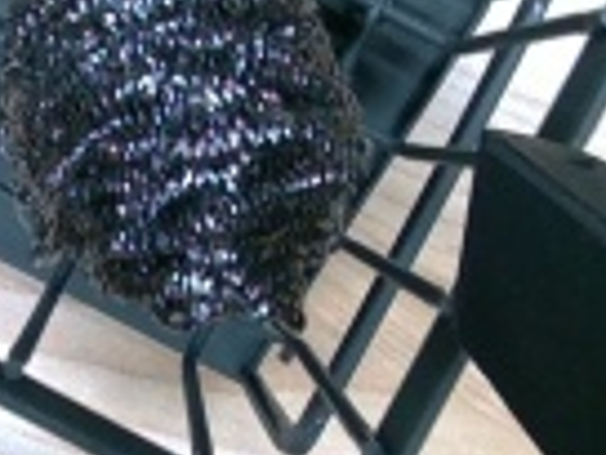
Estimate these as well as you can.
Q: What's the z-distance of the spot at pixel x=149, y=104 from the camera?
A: 0.121 m
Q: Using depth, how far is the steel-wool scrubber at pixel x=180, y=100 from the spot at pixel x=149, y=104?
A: 0.004 m
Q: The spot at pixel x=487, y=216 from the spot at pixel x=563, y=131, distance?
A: 0.012 m
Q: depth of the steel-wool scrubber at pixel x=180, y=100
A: 0.121 m
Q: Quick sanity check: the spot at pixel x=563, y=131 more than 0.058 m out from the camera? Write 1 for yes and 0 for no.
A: 1
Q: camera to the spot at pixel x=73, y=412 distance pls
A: 0.117 m
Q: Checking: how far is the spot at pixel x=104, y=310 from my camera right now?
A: 0.212 m
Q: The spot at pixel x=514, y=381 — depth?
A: 0.099 m
